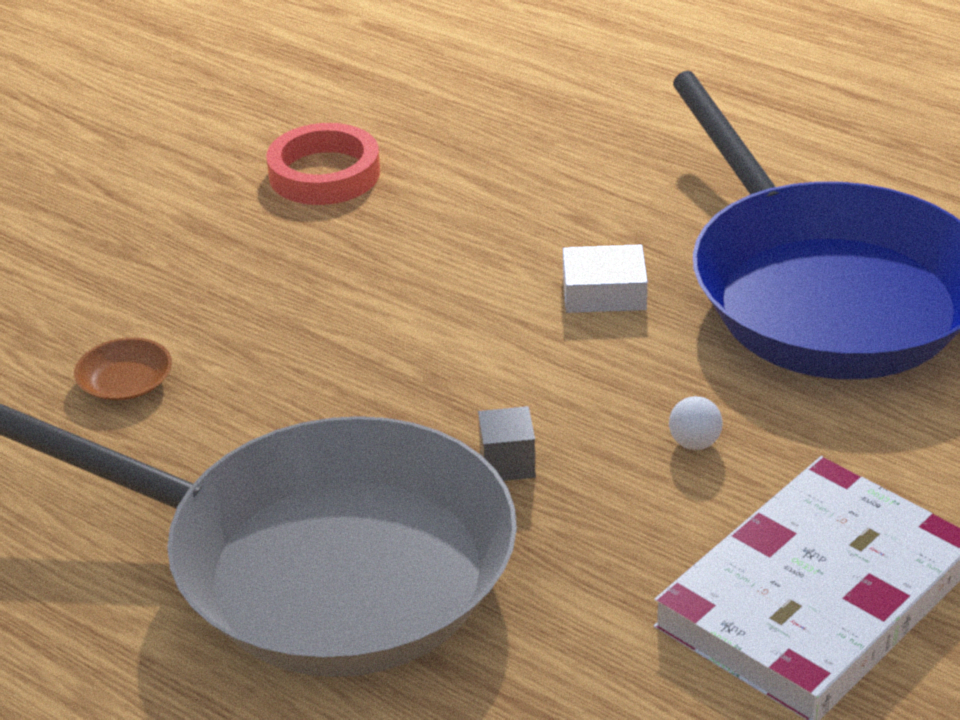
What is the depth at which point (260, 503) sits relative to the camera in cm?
139.0

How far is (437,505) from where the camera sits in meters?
1.39

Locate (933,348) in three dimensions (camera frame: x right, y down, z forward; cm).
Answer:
(35.1, -0.9, 147.5)

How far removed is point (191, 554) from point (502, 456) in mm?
238

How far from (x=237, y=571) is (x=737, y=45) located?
2.809 feet

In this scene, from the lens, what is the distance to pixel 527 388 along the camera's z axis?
1.50m

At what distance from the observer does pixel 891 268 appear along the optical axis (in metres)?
1.60

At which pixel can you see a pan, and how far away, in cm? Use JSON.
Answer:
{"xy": [826, 266], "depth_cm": 160.6}

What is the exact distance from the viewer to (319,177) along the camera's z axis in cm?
170.5

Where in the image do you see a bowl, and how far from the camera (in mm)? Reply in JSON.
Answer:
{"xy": [123, 368], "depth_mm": 1529}

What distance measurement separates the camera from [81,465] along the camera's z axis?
1.37m

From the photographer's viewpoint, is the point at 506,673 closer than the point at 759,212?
Yes

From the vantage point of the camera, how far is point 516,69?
6.215ft

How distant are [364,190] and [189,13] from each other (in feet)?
1.34

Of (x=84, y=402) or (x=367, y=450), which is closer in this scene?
(x=367, y=450)

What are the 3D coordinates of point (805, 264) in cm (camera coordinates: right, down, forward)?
(27.5, -8.1, 160.9)

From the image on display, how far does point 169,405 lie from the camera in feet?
4.91

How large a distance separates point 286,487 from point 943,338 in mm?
513

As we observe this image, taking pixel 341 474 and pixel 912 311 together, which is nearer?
pixel 341 474
